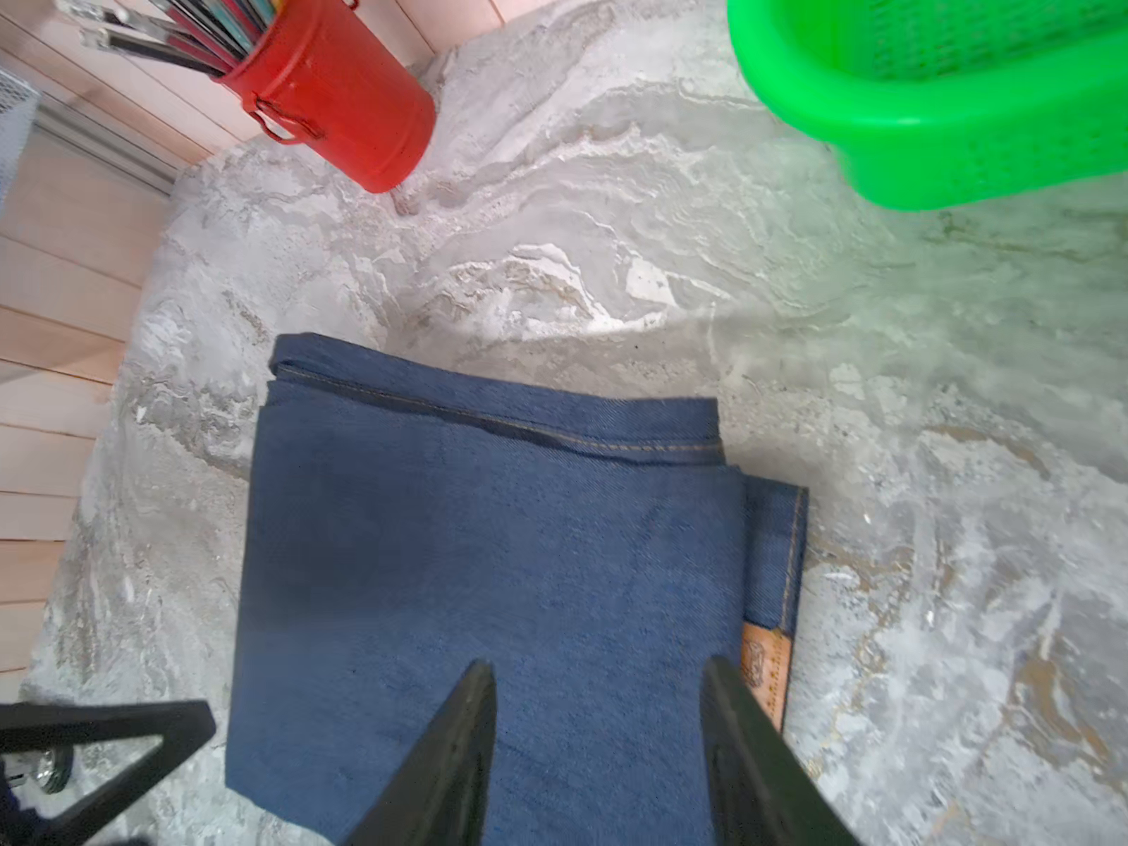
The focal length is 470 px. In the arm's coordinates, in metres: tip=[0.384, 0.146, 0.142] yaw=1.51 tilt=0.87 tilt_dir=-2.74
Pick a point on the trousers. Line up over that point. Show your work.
Trousers: at (463, 527)
Where the gripper would land: (706, 627)
Error right in the picture ≈ -0.115 m
Error up in the picture ≈ 0.037 m
Picture right, in the arm's axes = (cos(yaw), sin(yaw)) = (cos(1.51), sin(1.51)) = (0.061, 0.998)
Picture up, in the arm's axes = (-sin(yaw), cos(yaw)) = (-0.998, 0.061)
Move = error right × picture right + error up × picture up = -0.115 × (0.061, 0.998) + 0.037 × (-0.998, 0.061) = (-0.044, -0.113) m
New position = tip + move = (0.384, 0.146) + (-0.044, -0.113) = (0.340, 0.033) m
Length of the move = √((-0.044)² + (-0.113)²) = 0.121 m
Already lined up (within 0.02 m)? 0.121 ≥ 0.02, so no
